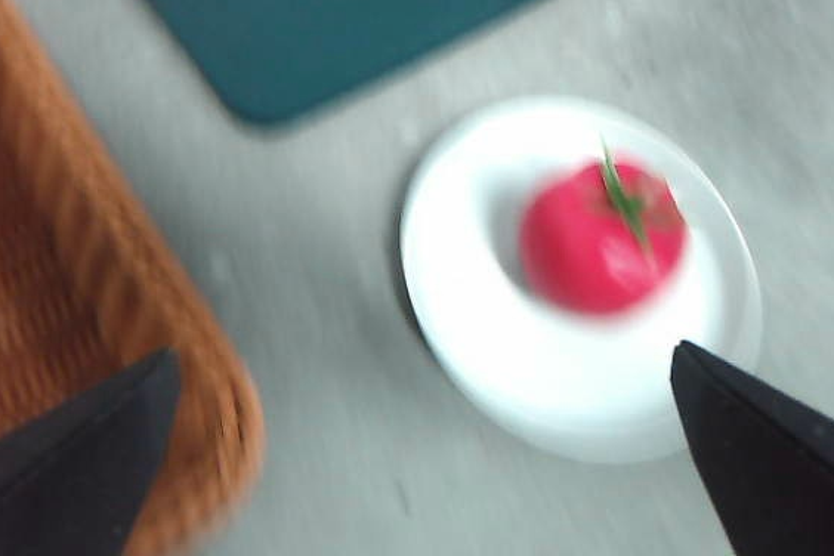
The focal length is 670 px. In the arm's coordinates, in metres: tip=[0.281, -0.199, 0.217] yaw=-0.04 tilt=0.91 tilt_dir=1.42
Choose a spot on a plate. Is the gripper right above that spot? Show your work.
Plate: pixel (570, 382)
Spot straight below the gripper: (368, 507)
Error right in the image ~ 0.096 m
Error up in the image ~ 0.056 m
Image right, in the arm's axes = (cos(yaw), sin(yaw)) = (cos(-0.04), sin(-0.04)) = (0.999, -0.040)
Image up, in the arm's axes = (-sin(yaw), cos(yaw)) = (0.040, 0.999)
Move = error right * image right + error up * image up = 0.096 * (0.999, -0.040) + 0.056 * (0.040, 0.999) = (0.098, 0.052) m
Goal = tip + move = (0.281, -0.199) + (0.098, 0.052) = (0.379, -0.147) m
Length of the move = sqrt(0.098**2 + 0.052**2) = 0.111 m
Lined up (within 0.02 m)? 0.111 >= 0.02, so no
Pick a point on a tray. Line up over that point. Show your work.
Tray: pixel (64, 281)
Spot straight below the gripper: (368, 507)
Error right in the image ~ -0.137 m
Error up in the image ~ 0.086 m
Image right, in the arm's axes = (cos(yaw), sin(yaw)) = (cos(-0.04), sin(-0.04)) = (0.999, -0.040)
Image up, in the arm's axes = (-sin(yaw), cos(yaw)) = (0.040, 0.999)
Move = error right * image right + error up * image up = -0.137 * (0.999, -0.040) + 0.086 * (0.040, 0.999) = (-0.133, 0.091) m
Goal = tip + move = (0.281, -0.199) + (-0.133, 0.091) = (0.148, -0.108) m
Length of the move = sqrt((-0.133)**2 + 0.091**2) = 0.161 m
Lined up before the move (within 0.02 m)? 0.161 >= 0.02, so no
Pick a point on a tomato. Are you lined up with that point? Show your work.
Tomato: pixel (602, 234)
Spot straight below the gripper: (368, 507)
Error right in the image ~ 0.094 m
Error up in the image ~ 0.100 m
Image right, in the arm's axes = (cos(yaw), sin(yaw)) = (cos(-0.04), sin(-0.04)) = (0.999, -0.040)
Image up, in the arm's axes = (-sin(yaw), cos(yaw)) = (0.040, 0.999)
Move = error right * image right + error up * image up = 0.094 * (0.999, -0.040) + 0.100 * (0.040, 0.999) = (0.098, 0.096) m
Goal = tip + move = (0.281, -0.199) + (0.098, 0.096) = (0.379, -0.103) m
Length of the move = sqrt(0.098**2 + 0.096**2) = 0.137 m
Lined up (within 0.02 m)? 0.137 >= 0.02, so no
